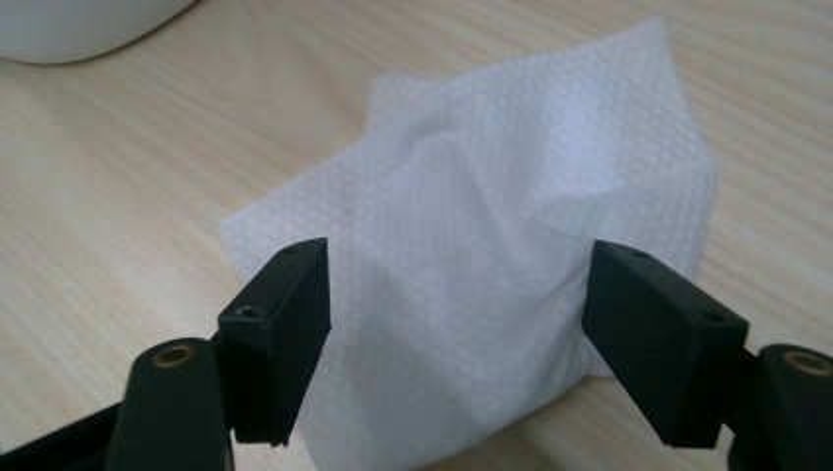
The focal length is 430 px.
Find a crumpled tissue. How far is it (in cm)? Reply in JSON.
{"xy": [492, 285], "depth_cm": 9.4}
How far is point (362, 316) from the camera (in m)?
0.093
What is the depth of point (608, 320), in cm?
8.4
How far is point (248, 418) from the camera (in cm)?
6.7
